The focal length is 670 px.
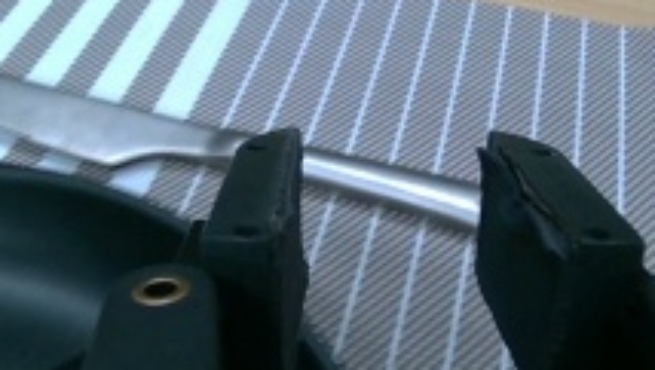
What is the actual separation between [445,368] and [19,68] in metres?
0.162

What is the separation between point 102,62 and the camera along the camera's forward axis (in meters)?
0.217

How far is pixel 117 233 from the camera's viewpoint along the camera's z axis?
148 mm

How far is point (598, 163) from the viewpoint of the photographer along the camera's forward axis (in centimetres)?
19.0

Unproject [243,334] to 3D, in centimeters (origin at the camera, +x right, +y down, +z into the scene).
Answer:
(-1.0, 1.7, 7.8)

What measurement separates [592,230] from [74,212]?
0.379 ft

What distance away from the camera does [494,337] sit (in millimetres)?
160

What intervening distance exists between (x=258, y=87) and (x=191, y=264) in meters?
0.135

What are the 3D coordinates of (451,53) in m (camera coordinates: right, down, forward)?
(0.041, -0.044, 0.218)

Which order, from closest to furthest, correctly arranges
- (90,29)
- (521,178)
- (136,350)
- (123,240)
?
(136,350) < (521,178) < (123,240) < (90,29)

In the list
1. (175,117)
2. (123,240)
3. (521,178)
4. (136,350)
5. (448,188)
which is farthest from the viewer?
(175,117)

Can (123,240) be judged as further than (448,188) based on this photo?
No

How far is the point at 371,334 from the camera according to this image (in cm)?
16.0

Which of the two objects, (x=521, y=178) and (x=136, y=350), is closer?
(x=136, y=350)

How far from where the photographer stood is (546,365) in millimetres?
78

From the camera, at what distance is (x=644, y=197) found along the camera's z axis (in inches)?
7.23

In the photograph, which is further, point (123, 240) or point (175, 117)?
point (175, 117)

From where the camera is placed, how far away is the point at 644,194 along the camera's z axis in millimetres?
184

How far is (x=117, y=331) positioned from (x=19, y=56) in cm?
18.1

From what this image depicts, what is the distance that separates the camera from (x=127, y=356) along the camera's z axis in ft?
0.205

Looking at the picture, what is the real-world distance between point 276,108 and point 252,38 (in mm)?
33

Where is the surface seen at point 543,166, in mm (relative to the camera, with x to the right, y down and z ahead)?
(29, -3, 88)

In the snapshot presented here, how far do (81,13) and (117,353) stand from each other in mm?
196
